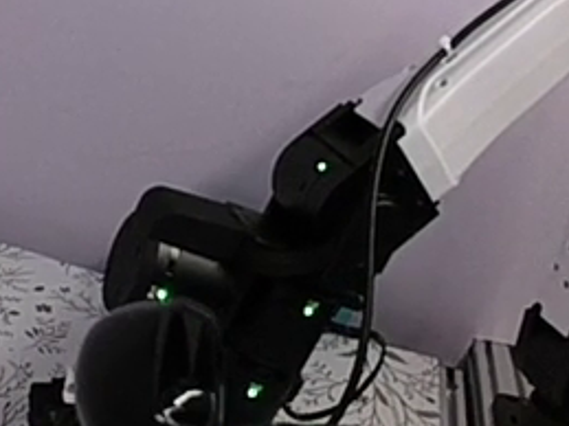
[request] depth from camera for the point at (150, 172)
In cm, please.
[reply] The camera is 80.8 cm from the point at (150, 172).
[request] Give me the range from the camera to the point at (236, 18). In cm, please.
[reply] Maybe 73.7 cm.
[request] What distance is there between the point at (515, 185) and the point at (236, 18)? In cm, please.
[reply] My estimate is 33.2 cm.
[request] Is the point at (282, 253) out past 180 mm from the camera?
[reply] Yes
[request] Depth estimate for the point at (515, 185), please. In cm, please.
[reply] The point at (515, 185) sits about 74.7 cm away.
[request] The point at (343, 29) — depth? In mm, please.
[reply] Estimated at 722 mm.
